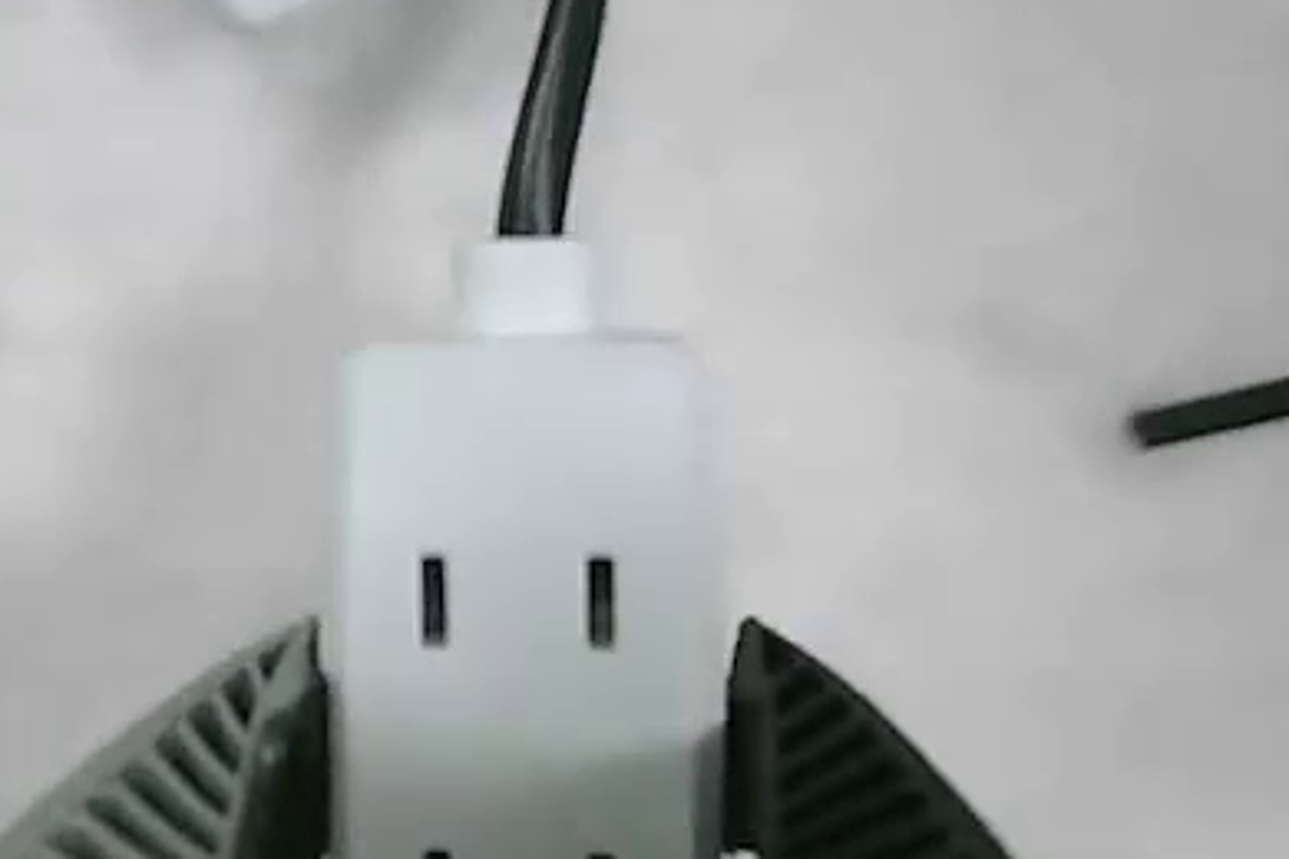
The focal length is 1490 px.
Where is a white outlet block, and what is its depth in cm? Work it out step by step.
Location: (520, 553)
Endpoints: (338, 665), (725, 665)
Span in the image = 725 - 338 = 387 px
Physical span ~ 2.9 cm
Distance = focal length * physical span / span in the image = 1490 * 2.9 / 387 = 11.2 cm
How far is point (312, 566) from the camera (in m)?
0.164
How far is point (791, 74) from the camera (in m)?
0.141
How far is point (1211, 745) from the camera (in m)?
0.174
